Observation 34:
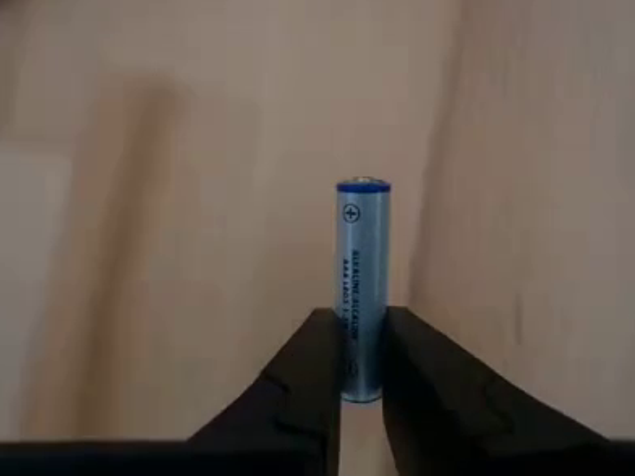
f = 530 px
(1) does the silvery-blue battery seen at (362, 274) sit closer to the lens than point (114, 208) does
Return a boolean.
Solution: True
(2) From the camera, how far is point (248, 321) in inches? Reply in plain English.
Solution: Looks like 5.3 inches.
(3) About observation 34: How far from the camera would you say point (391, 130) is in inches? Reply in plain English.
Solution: 5.7 inches or so.
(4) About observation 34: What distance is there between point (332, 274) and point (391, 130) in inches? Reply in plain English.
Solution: Estimated: 1.7 inches.
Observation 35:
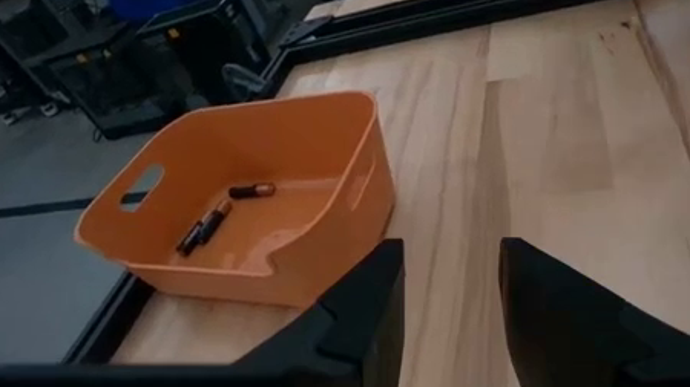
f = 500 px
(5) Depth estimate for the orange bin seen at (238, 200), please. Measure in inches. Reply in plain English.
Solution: Close to 17.6 inches.
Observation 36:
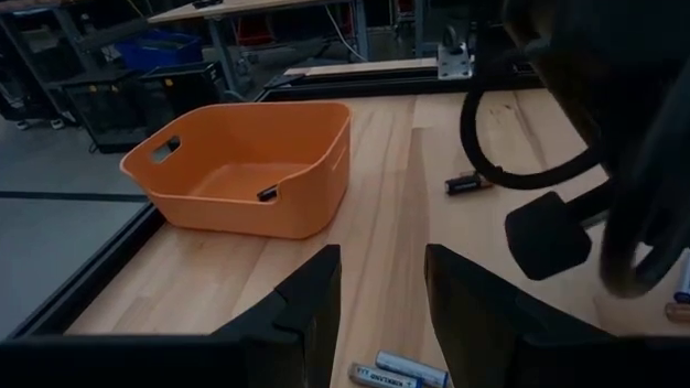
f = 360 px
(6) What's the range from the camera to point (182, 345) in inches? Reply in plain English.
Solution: Estimated at 1.4 inches.
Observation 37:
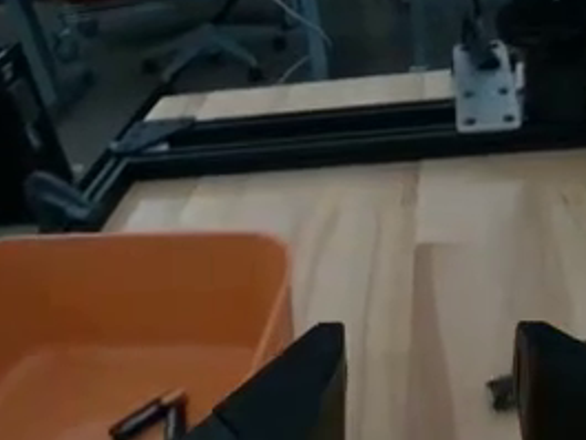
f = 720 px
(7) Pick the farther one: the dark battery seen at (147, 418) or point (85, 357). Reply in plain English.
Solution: Probably point (85, 357).
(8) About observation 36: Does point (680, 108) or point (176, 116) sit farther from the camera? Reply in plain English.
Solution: I think point (176, 116).
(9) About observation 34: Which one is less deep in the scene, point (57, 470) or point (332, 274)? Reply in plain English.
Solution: That's point (57, 470).
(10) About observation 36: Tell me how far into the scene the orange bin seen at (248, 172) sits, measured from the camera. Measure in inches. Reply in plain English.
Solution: Roughly 17.1 inches from the viewpoint.
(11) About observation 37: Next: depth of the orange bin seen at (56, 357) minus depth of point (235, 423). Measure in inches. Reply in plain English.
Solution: That's about 14.5 inches.
